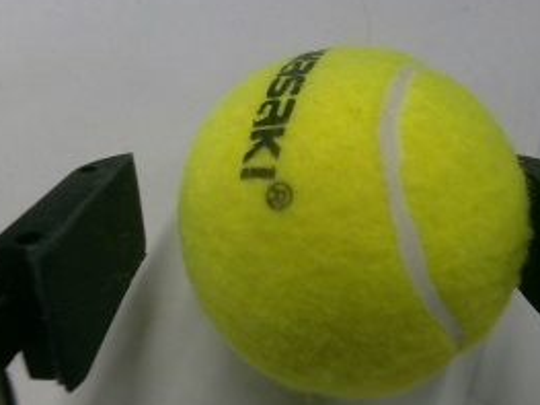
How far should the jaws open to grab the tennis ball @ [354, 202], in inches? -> Looks like 2.1 in.
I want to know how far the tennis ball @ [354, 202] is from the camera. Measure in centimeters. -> The tennis ball @ [354, 202] sits about 6.0 cm away.
